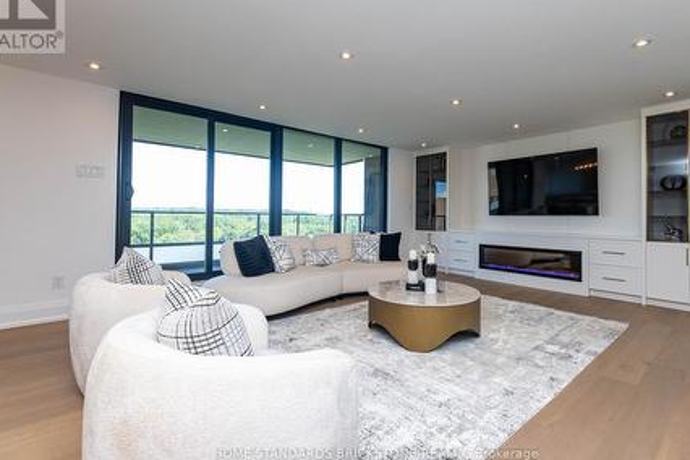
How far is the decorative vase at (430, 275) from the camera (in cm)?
306.1
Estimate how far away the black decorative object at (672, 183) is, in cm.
411.3
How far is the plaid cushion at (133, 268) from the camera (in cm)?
228.9
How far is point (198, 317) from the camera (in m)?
1.265
